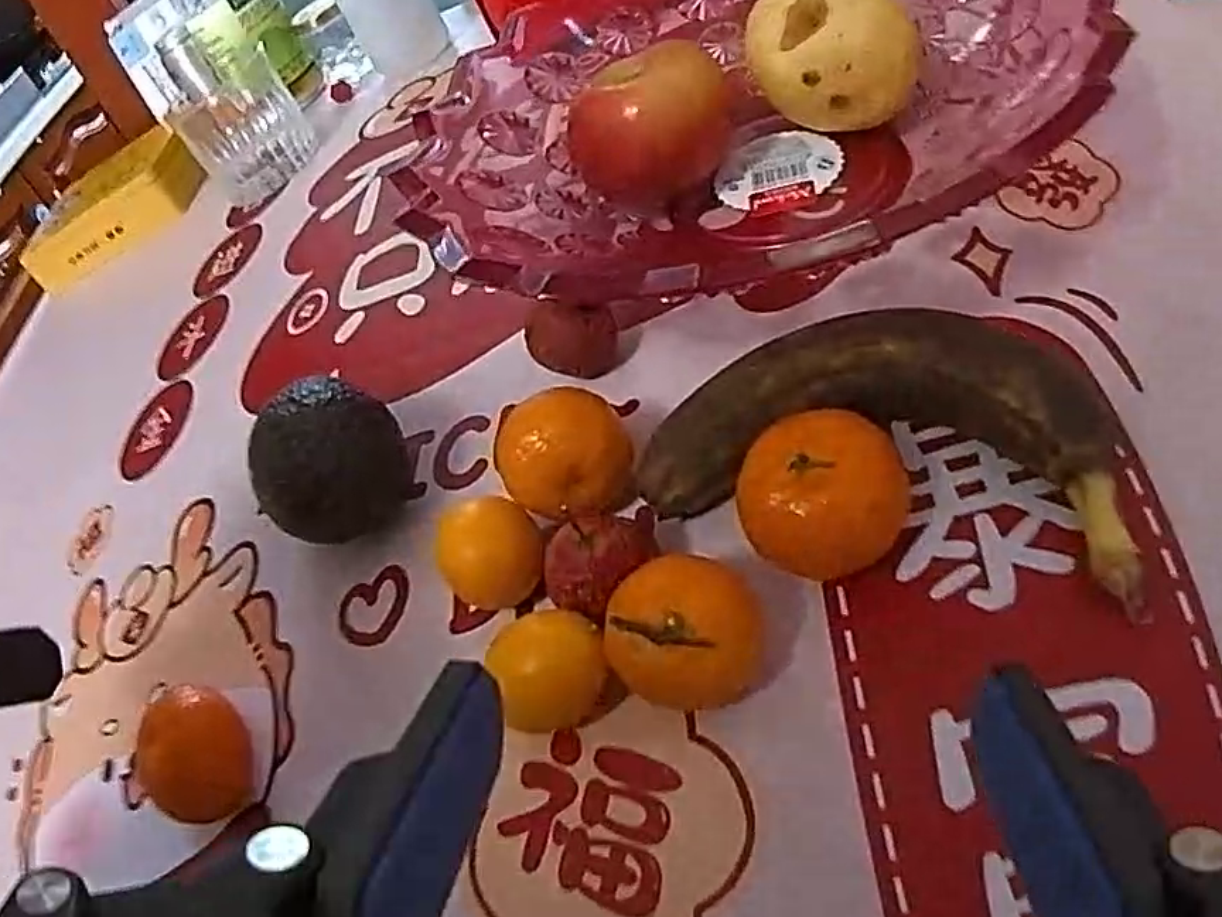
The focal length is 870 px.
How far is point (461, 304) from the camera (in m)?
0.351
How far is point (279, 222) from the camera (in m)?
0.463
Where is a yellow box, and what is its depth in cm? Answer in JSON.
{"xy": [147, 186], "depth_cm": 51.1}
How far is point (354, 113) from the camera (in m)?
0.530
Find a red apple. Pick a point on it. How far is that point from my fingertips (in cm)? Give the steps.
Where the fingertips would meet: pixel (743, 685), depth ≈ 12.9 cm
Red apple: pixel (649, 128), depth ≈ 30.4 cm
Forward = object depth - fingertip depth = 30.4 - 12.9 = 17.5 cm
Right of the fingertips ≈ -3.3 cm
Down from the fingertips ≈ -15.5 cm
Total distance = sqrt(forward^2 + right^2 + down^2) = sqrt(17.5^2 + (-3.3)^2 + (-15.5)^2) = 23.6 cm
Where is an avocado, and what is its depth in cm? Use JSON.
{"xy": [327, 460], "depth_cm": 25.3}
